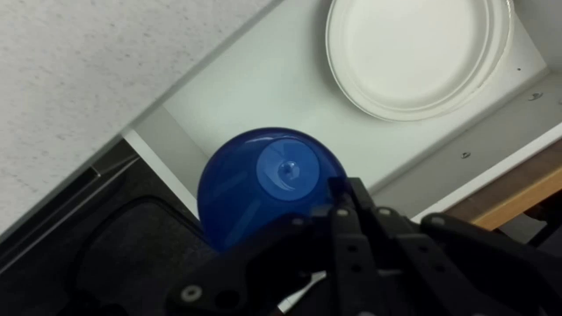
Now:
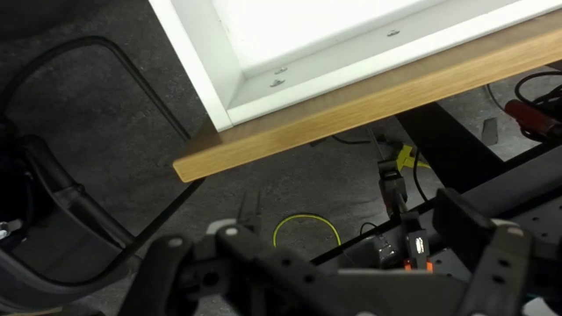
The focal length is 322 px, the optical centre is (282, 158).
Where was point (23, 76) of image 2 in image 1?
[89, 245]
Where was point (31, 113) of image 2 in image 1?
[98, 273]
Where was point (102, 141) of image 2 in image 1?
[160, 282]
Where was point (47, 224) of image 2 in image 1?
out of view
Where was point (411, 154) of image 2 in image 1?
hidden
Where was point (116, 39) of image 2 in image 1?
[159, 194]
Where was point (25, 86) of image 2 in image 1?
[90, 252]
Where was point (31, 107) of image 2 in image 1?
[97, 269]
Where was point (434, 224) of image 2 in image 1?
on the gripper
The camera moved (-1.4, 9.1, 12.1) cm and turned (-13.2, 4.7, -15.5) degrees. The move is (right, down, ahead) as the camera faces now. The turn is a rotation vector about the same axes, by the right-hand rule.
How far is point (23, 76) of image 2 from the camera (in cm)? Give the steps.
Match in image 1: (89, 245)
Lens distortion: small
Without the rotation = (89, 245) rotated by (13.2, -4.7, 15.5) degrees = (48, 112)
Disparity in y = 112 - 76 = 36 px
Pixels from centre = 112 - 158 = -46 px
Depth = (focal length * move down - pixels from centre * move ahead) / disparity = (322 * 9.1 - (-46) * 12.1) / 36 = (2930.2 - (-556.6)) / 36 = 3486.8 / 36 = 96.9 cm
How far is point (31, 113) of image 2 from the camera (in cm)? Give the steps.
Match in image 1: (98, 273)
Lens distortion: small
Without the rotation = (98, 273) rotated by (13.2, -4.7, 15.5) degrees = (54, 143)
Disparity in y = 143 - 113 = 30 px
Pixels from centre = 143 - 158 = -15 px
Depth = (focal length * move down - pixels from centre * move ahead) / disparity = (322 * 9.1 - (-15) * 12.1) / 30 = (2930.2 - (-181.5)) / 30 = 3111.7 / 30 = 103.7 cm
